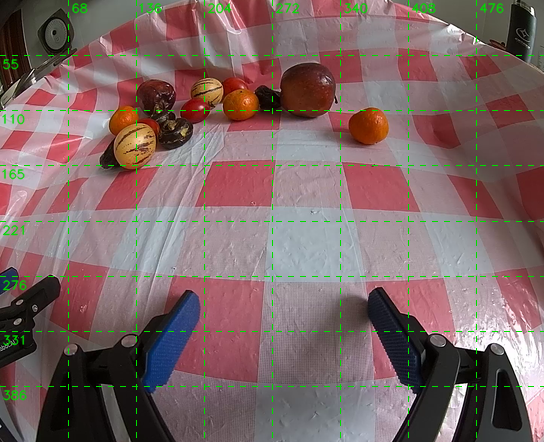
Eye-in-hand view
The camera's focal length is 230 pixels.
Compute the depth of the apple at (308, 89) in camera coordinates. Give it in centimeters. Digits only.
20.7
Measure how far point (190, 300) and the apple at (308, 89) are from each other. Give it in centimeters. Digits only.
21.5
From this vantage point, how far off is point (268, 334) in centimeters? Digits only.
10.6
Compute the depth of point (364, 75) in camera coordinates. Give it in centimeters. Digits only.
25.2
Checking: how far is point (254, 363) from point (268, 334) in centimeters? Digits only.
1.7
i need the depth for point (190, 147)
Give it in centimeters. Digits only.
22.1
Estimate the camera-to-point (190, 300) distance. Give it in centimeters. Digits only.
10.3
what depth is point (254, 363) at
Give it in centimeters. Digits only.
9.7
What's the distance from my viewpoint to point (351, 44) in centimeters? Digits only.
23.2
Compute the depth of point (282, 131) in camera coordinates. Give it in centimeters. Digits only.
22.9
